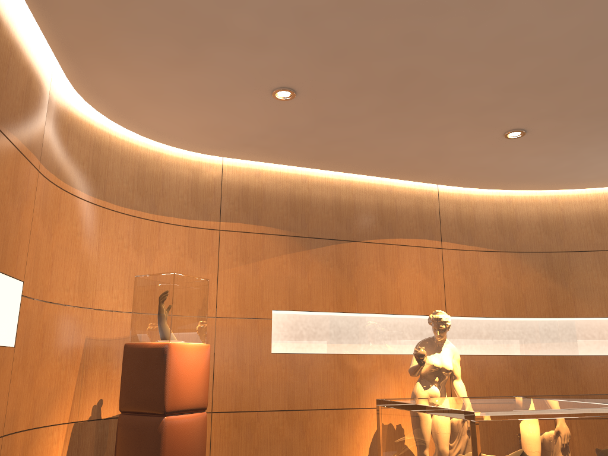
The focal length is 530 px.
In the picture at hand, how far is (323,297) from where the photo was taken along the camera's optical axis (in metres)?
5.26

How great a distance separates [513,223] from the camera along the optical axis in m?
6.12

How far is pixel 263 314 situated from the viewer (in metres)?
5.02

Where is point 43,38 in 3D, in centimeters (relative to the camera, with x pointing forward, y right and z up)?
(336, -166, 121)

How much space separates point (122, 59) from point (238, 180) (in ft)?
6.40

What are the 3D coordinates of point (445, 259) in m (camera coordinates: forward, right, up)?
(5.84, 1.57, -0.35)

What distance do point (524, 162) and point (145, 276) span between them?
12.4ft

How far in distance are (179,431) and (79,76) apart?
2.58 m

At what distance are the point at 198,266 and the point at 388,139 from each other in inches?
82.8

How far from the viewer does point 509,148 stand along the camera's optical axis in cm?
492

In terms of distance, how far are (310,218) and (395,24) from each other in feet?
8.49

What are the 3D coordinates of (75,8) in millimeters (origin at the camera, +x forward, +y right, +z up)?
(3001, -1301, 1250)

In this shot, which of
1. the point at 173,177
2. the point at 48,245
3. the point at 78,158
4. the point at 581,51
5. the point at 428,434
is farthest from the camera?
the point at 173,177

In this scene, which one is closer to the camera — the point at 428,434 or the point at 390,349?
the point at 428,434

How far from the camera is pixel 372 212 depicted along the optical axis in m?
5.68

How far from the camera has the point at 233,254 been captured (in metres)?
5.06

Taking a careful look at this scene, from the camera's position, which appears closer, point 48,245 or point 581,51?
point 581,51

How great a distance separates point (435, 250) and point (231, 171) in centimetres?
239

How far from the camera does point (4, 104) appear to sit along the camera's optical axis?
116 inches

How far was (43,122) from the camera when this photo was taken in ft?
11.7

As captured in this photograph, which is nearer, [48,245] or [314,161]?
[48,245]

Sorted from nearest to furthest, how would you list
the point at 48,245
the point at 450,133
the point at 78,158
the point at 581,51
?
the point at 581,51 < the point at 48,245 < the point at 78,158 < the point at 450,133

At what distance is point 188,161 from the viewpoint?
16.7 ft
